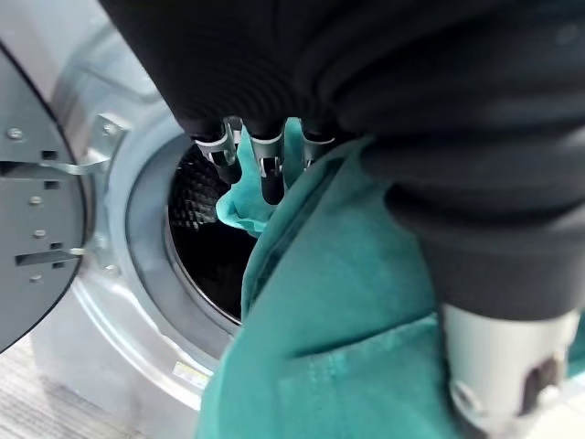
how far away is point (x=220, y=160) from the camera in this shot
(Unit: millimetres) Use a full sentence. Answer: Point (x=220, y=160) appears at a camera distance of 149 mm.
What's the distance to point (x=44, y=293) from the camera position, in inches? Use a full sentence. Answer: In camera coordinates, point (x=44, y=293) has a depth of 10.2 in.
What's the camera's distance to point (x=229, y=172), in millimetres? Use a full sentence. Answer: Point (x=229, y=172) sits 164 mm from the camera.
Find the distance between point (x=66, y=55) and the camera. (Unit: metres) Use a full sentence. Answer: The depth of point (x=66, y=55) is 0.215 m.
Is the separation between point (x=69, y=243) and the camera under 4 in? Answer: no
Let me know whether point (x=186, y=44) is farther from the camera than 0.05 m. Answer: yes
